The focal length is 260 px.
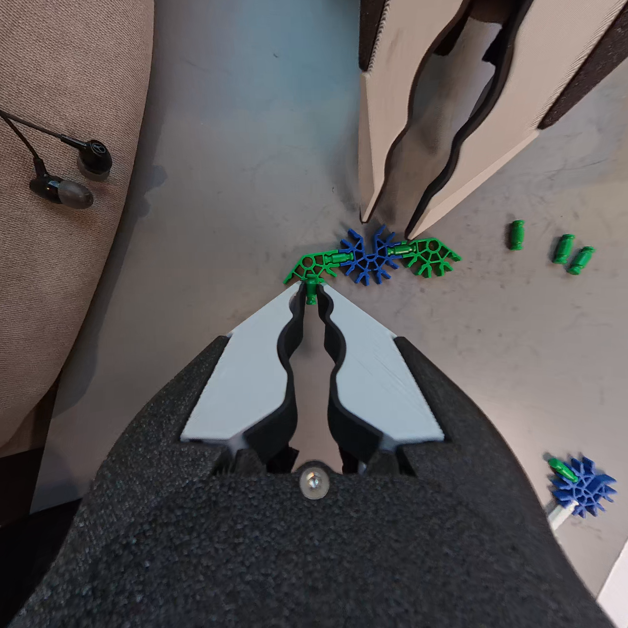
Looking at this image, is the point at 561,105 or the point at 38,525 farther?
the point at 38,525

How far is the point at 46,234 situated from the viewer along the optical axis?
0.123 m

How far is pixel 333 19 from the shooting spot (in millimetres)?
152

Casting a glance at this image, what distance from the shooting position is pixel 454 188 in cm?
11.9

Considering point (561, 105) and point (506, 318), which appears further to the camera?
point (506, 318)

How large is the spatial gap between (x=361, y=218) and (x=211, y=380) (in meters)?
0.118

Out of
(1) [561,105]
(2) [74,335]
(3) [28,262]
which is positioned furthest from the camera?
(2) [74,335]

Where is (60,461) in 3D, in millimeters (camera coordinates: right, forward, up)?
(-163, 170, -95)

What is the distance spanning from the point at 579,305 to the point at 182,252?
0.822 feet

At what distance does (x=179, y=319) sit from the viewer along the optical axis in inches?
6.49

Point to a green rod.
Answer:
(310, 289)

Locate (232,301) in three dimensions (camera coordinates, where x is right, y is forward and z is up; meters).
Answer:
(-0.051, 0.164, 0.008)

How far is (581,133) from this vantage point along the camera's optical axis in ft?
0.521

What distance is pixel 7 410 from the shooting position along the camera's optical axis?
133mm

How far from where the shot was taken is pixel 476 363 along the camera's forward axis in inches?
6.67

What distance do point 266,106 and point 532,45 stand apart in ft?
0.414

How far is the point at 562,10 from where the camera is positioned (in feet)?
0.261

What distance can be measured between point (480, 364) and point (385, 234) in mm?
104
